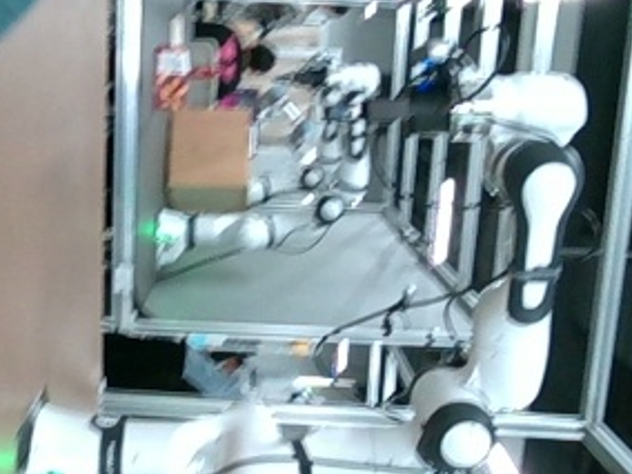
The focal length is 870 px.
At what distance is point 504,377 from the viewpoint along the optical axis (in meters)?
1.325

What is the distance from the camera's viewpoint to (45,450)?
4.456ft

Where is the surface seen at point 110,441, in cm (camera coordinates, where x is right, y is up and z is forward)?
(-35.4, -35.3, 144.5)

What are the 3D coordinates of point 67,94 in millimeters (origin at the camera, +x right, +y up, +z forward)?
(-439, 252, 1485)

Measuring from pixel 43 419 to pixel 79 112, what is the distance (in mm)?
582

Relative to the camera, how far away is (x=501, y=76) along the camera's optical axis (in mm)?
1200

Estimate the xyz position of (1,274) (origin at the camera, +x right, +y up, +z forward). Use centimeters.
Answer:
(-41.7, -5.0, 109.7)

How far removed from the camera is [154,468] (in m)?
1.481

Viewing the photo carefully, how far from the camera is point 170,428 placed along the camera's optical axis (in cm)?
150.2

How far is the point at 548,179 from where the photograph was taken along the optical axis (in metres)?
1.124

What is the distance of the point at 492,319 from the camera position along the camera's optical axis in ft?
4.275

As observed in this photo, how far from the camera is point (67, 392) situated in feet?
5.246

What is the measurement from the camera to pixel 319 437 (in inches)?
59.52
